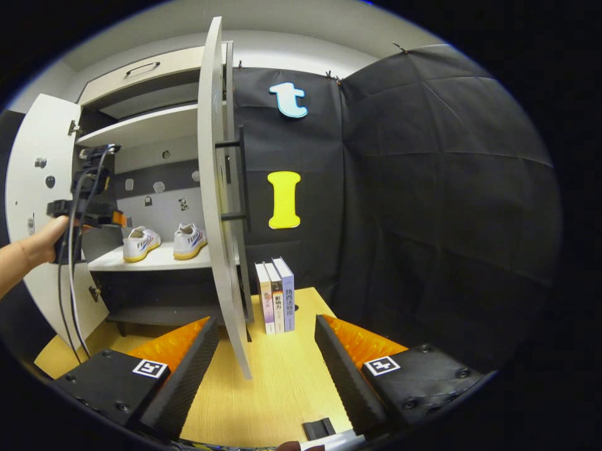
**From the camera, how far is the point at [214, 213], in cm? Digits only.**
18.1

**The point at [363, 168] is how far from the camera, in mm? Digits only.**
936

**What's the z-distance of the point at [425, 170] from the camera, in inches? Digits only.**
24.2

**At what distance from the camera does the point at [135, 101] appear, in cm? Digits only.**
36.8

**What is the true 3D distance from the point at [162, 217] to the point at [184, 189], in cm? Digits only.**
15.1

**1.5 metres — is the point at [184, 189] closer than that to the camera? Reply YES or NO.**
YES.

